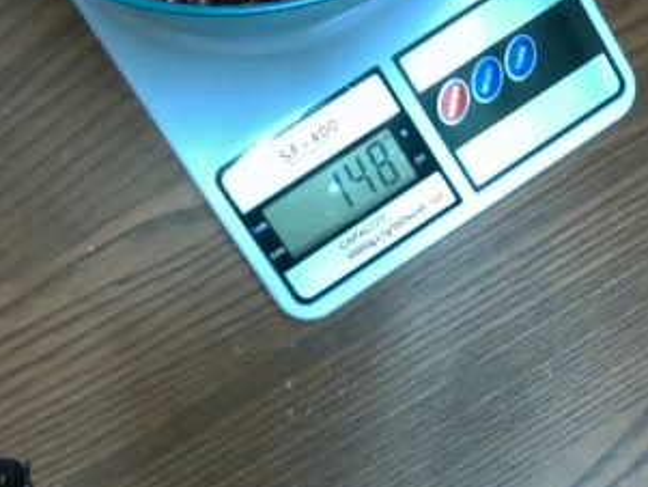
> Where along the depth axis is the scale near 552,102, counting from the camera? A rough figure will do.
Approximately 25 cm
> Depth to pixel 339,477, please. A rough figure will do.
Approximately 26 cm
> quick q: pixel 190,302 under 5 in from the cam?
Nope
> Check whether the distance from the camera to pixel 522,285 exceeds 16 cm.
Yep
